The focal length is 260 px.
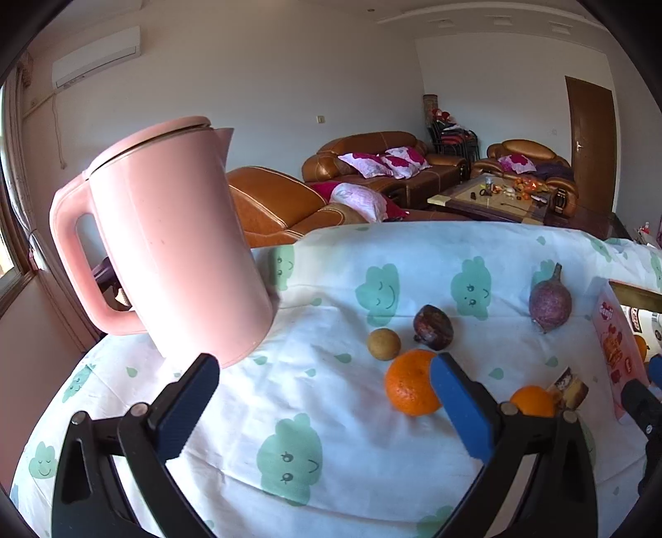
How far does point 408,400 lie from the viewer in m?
0.140

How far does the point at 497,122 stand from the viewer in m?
2.667

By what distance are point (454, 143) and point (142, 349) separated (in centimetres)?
413.3

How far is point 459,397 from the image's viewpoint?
2.98 inches

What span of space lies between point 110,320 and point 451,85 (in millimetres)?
4897

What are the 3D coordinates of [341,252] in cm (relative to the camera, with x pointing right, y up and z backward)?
(1.8, 3.2, -26.1)

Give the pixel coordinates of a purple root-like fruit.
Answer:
(549, 300)

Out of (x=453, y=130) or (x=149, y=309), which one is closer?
(x=149, y=309)

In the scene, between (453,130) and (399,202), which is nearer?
(399,202)

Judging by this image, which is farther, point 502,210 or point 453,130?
point 453,130

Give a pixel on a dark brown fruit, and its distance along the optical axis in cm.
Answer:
(433, 325), 18.6 cm

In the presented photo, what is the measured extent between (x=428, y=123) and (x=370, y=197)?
349.8 cm

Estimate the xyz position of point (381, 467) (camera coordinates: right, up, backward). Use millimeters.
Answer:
(36, -114, -124)

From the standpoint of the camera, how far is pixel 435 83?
9.972 ft

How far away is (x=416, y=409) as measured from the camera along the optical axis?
0.140 meters

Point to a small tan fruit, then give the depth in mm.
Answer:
(384, 344), 191 mm

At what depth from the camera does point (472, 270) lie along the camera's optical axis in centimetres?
21.7

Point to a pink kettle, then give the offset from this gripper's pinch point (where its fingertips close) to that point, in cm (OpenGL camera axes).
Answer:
[174,257], offset (-11.0, 5.4, -3.3)

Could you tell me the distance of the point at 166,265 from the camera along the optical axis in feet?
0.534

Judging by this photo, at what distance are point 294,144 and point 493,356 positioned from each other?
2.595 metres

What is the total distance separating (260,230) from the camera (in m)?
1.069
